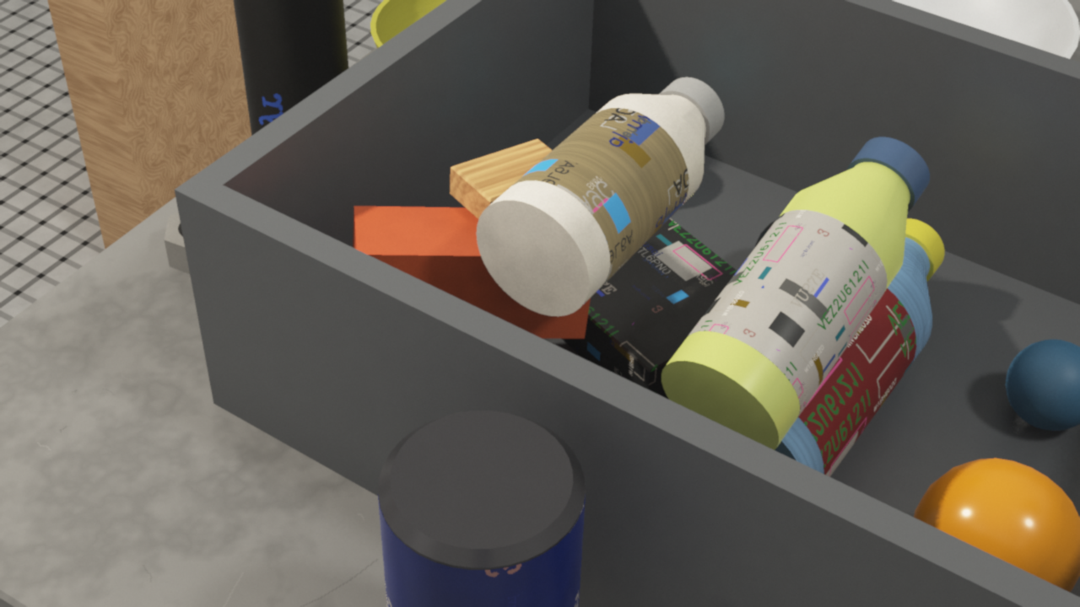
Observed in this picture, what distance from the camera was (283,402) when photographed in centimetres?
62.4

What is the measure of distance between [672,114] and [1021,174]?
0.628 feet

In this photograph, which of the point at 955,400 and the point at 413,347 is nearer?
the point at 413,347

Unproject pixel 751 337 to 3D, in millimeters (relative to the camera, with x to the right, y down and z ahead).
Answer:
(75, 12, 526)

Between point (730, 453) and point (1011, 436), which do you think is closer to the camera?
point (730, 453)

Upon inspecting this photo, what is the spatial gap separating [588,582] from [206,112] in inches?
63.94

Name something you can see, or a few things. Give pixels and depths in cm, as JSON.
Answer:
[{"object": "ball", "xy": [1046, 384], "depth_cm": 62.9}]

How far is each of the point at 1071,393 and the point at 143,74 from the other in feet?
5.04

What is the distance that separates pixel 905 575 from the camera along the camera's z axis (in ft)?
1.51

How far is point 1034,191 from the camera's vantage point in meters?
0.70

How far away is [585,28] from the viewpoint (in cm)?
78.9

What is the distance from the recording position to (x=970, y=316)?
0.71 meters

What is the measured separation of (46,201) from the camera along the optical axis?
227.2 cm

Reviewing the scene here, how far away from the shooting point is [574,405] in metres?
0.51

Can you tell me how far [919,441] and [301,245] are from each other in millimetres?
283

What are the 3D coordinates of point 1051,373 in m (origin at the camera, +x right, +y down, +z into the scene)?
(0.217, 0.030, 0.629)

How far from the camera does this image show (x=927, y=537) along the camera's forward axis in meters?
0.46
